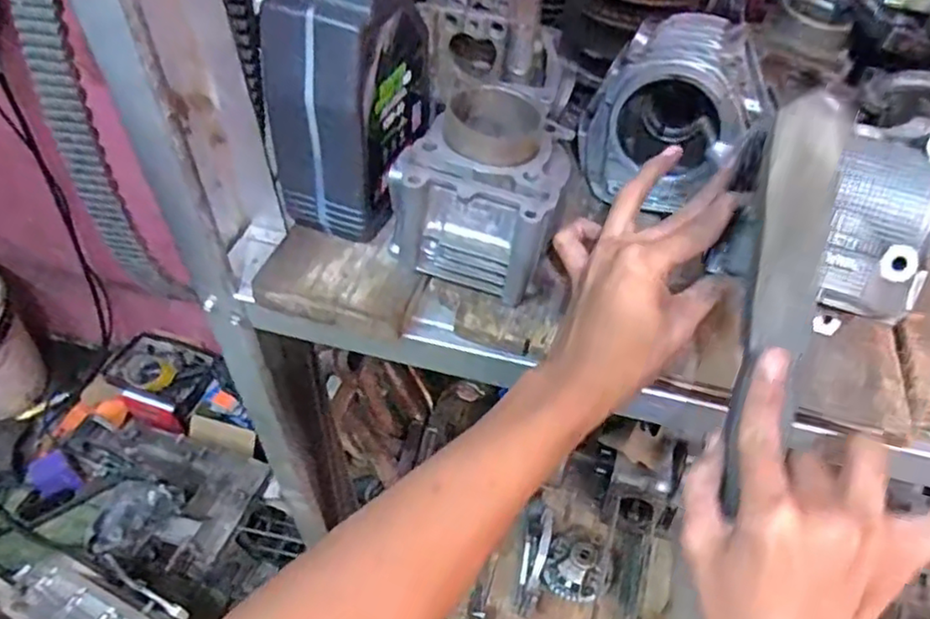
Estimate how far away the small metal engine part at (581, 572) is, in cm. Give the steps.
Opposite edges: (576, 532), (576, 603)
Physical size ≈ 10.1 cm
Apparent size = 603 - 532 = 71 px
Focal length ≈ 660 px
Distance = focal length × physical size / apparent size = 660 × 10.1 / 71 = 93.9 cm
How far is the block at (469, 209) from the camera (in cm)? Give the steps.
Opposite edges: (509, 85), (437, 278)
Physical size ≈ 14.0 cm
Apparent size = √((509 - 437)² + (278 - 85)²) = 206 px
Distance = focal length × physical size / apparent size = 660 × 14.0 / 206 = 44.9 cm
